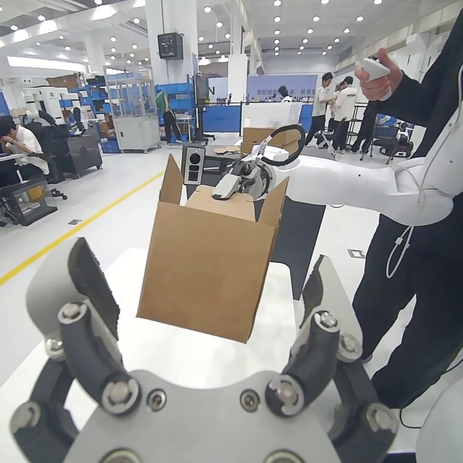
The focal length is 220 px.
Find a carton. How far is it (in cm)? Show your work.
Pixel: (207, 268)
Edge pixels: (151, 238), (268, 263)
Span in the image = sqrt((268 - 151)**2 + (263 - 238)**2) = 120 px
Actual span ~ 7.9 cm
Distance from the camera = focal length * actual span / span in the image = 220 * 7.9 / 120 = 14.5 cm
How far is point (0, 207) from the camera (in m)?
2.477
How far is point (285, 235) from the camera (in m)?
1.226
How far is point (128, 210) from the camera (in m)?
2.782
